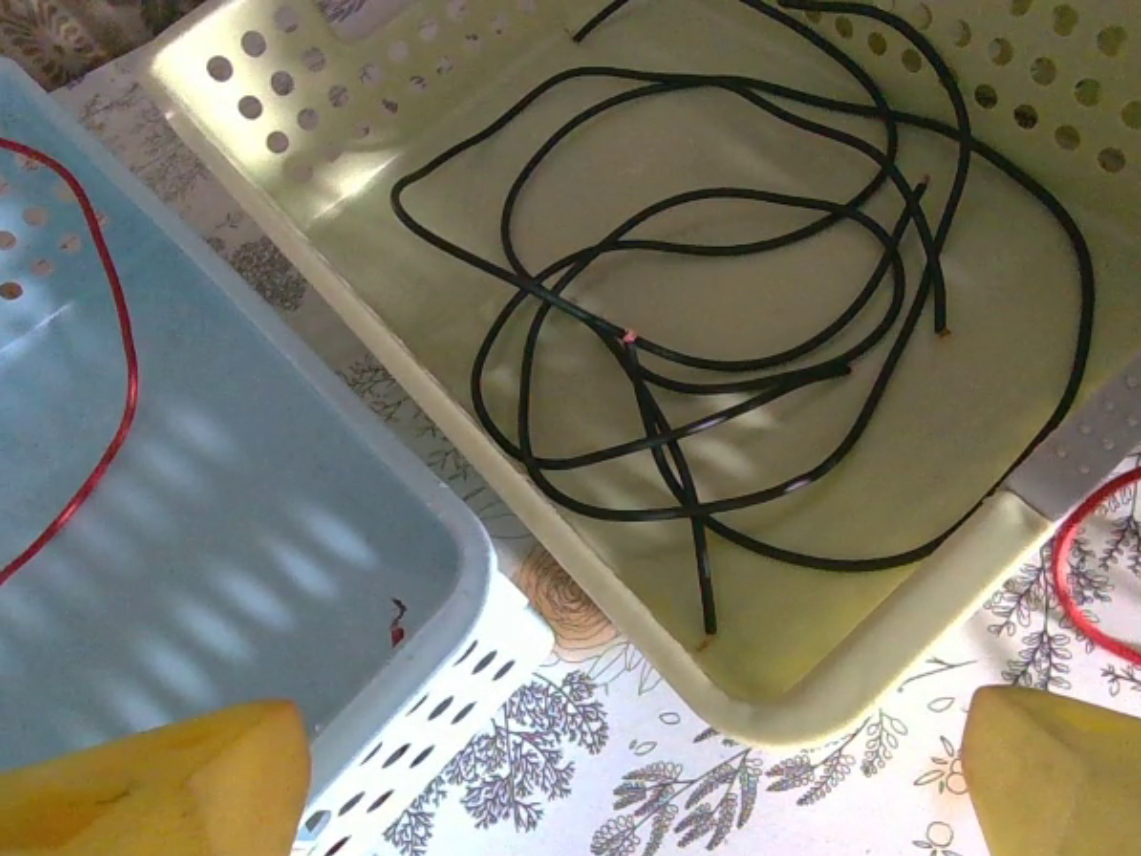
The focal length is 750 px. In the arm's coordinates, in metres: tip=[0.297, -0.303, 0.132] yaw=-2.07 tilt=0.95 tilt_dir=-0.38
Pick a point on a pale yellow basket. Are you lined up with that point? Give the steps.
Pale yellow basket: pixel (803, 709)
Where the gripper would land if it went straight down: (706, 791)
Gap right in the image: about 0.023 m
Gap up in the image: about 0.006 m
Image right, in the arm's axes = (cos(yaw), sin(yaw)) = (cos(-2.07), sin(-2.07)) = (-0.479, -0.878)
Image up, in the arm's axes = (-sin(yaw), cos(yaw)) = (0.878, -0.479)
Move = gap right * image right + gap up * image up = 0.023 * (-0.479, -0.878) + 0.006 * (0.878, -0.479) = (-0.006, -0.023) m
New position = tip + move = (0.297, -0.303) + (-0.006, -0.023) = (0.291, -0.326) m
Distance to move = sqrt((-0.006)^2 + (-0.023)^2) = 0.024 m
Lined up (within 0.02 m)? 0.024 >= 0.02, so no
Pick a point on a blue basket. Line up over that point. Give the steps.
Blue basket: pixel (232, 576)
Where the gripper would land if it went straight down: (706, 791)
Gap right in the image: about -0.152 m
Gap up in the image: about 0.068 m
Image right, in the arm's axes = (cos(yaw), sin(yaw)) = (cos(-2.07), sin(-2.07)) = (-0.479, -0.878)
Image up, in the arm's axes = (-sin(yaw), cos(yaw)) = (0.878, -0.479)
Move = gap right * image right + gap up * image up = -0.152 * (-0.479, -0.878) + 0.068 * (0.878, -0.479) = (0.133, 0.101) m
New position = tip + move = (0.297, -0.303) + (0.133, 0.101) = (0.430, -0.202) m
Distance to move = sqrt(0.133^2 + 0.101^2) = 0.167 m
Lined up to begin with (within 0.02 m)? 0.167 >= 0.02, so no
